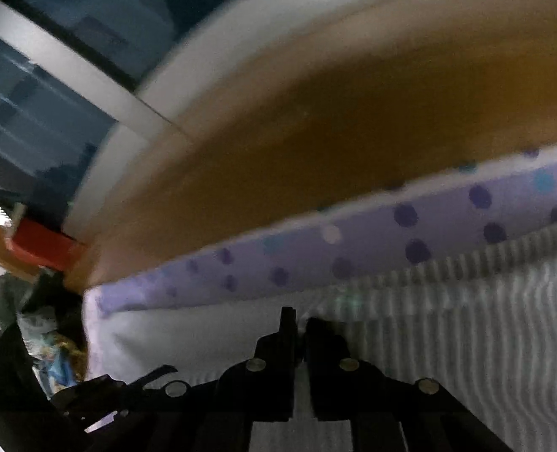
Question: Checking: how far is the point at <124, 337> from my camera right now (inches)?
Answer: 10 in

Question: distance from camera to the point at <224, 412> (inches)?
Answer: 2 in

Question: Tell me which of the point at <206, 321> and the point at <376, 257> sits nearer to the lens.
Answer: The point at <376, 257>

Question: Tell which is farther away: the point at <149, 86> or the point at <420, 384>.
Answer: The point at <149, 86>

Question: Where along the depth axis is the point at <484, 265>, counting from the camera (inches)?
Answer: 3 in

